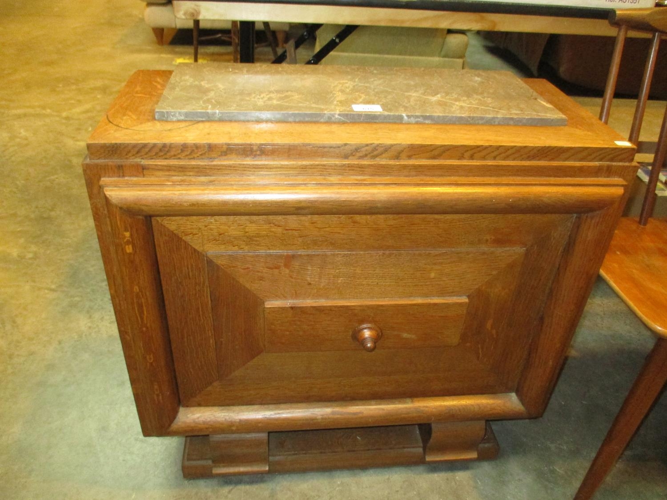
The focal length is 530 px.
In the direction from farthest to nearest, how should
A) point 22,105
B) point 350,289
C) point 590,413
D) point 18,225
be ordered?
point 22,105
point 18,225
point 590,413
point 350,289

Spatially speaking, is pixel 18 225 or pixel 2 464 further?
pixel 18 225

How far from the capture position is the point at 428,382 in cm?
100

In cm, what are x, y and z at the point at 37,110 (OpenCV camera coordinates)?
(-154, -72, 274)

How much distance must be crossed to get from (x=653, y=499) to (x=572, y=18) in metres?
1.13

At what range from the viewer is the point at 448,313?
0.91 metres

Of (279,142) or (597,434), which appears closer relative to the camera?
(279,142)

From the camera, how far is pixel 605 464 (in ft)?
3.34

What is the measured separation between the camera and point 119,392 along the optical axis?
132cm

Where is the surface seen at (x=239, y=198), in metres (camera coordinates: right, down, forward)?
(-0.13, -0.07, 0.72)

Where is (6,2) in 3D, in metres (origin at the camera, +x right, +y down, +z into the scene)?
(-2.89, -2.19, 4.68)

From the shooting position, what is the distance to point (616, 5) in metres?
1.30

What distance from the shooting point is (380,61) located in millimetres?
2381

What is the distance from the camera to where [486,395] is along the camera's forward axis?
3.42 feet

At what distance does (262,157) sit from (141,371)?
0.43 meters

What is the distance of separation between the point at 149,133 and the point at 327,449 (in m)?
0.76

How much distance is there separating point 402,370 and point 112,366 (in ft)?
2.71

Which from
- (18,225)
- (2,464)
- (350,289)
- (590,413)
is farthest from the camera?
(18,225)

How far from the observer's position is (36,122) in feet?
8.61

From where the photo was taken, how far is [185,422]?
0.97m

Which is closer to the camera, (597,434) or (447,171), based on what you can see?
(447,171)

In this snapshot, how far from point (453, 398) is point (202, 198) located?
2.05 ft

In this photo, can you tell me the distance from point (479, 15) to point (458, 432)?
0.97m
